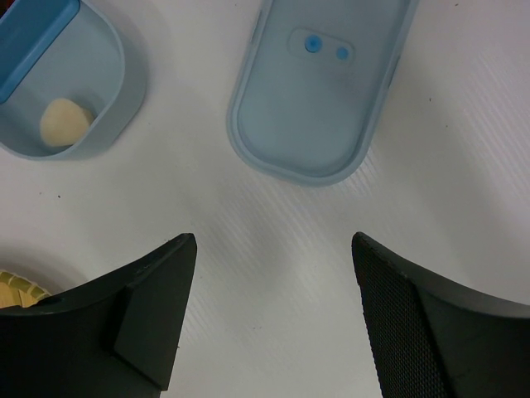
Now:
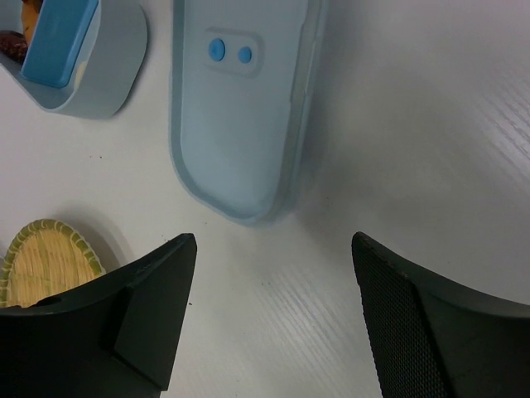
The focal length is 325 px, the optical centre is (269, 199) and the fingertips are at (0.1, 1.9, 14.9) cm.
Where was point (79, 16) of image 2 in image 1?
[48, 24]
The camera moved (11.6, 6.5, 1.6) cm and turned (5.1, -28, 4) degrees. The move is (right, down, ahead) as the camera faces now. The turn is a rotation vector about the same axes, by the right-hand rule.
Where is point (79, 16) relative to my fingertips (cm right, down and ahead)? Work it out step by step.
Match in image 1: (48, 24)
Lens distortion: small
Without the rotation = (48, 24) rotated by (-5.1, 28, -4) degrees = (230, 93)
Parallax in x = 230 - 79 = 151 px
Pixels from centre = 230 - 269 = -39 px
Depth = (focal length * move right - pixels from centre * move ahead) / parallax = (325 * 11.6 - (-39) * 1.6) / 151 = (3770 - (-62.4)) / 151 = 3832.4 / 151 = 25.4 cm
Right of the camera ≈ -15.0 cm
Down from the camera ≈ -14.5 cm
From the fingertips = (right, down, depth) - fingertips = (-15.0, -14.5, 25.4) - (0.1, 1.9, 14.9) = (-15.1, -16.4, 10.5) cm
Is that point where the fingertips would close? no
